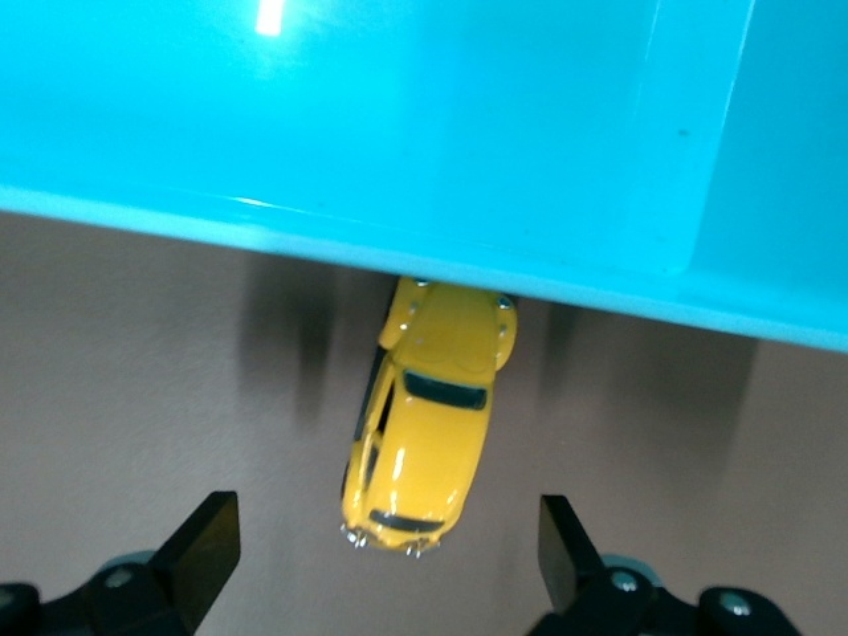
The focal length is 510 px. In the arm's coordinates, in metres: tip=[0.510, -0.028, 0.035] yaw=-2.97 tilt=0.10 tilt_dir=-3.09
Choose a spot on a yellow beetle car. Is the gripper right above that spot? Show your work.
Yellow beetle car: pixel (448, 334)
Spot straight below the gripper: (391, 487)
Error right in the image ~ 0.021 m
Error up in the image ~ 0.052 m
Image right, in the arm's axes = (cos(yaw), sin(yaw)) = (cos(-2.97), sin(-2.97)) = (-0.985, -0.171)
Image up, in the arm's axes = (-sin(yaw), cos(yaw)) = (0.171, -0.985)
Move = error right * image right + error up * image up = 0.021 * (-0.985, -0.171) + 0.052 * (0.171, -0.985) = (-0.012, -0.055) m
Target = tip + move = (0.510, -0.028) + (-0.012, -0.055) = (0.498, -0.083) m
Distance to move = sqrt((-0.012)**2 + (-0.055)**2) = 0.056 m
Lined up (within 0.02 m)? 0.056 >= 0.02, so no
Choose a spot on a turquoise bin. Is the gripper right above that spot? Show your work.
Turquoise bin: pixel (637, 158)
Spot straight below the gripper: (391, 487)
Error right in the image ~ 0.104 m
Error up in the image ~ 0.118 m
Image right, in the arm's axes = (cos(yaw), sin(yaw)) = (cos(-2.97), sin(-2.97)) = (-0.985, -0.171)
Image up, in the arm's axes = (-sin(yaw), cos(yaw)) = (0.171, -0.985)
Move = error right * image right + error up * image up = 0.104 * (-0.985, -0.171) + 0.118 * (0.171, -0.985) = (-0.082, -0.134) m
Target = tip + move = (0.510, -0.028) + (-0.082, -0.134) = (0.428, -0.162) m
Distance to move = sqrt((-0.082)**2 + (-0.134)**2) = 0.157 m
Lined up (within 0.02 m)? 0.157 >= 0.02, so no
